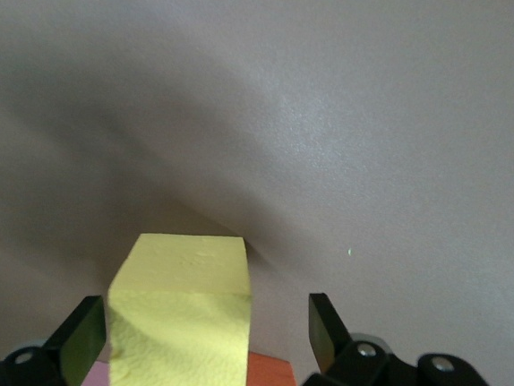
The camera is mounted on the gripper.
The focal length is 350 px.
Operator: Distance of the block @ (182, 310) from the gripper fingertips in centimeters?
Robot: 3.0 centimeters
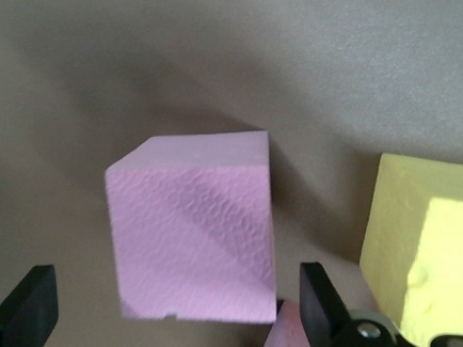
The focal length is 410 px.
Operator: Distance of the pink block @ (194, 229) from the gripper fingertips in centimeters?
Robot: 3.2 centimeters
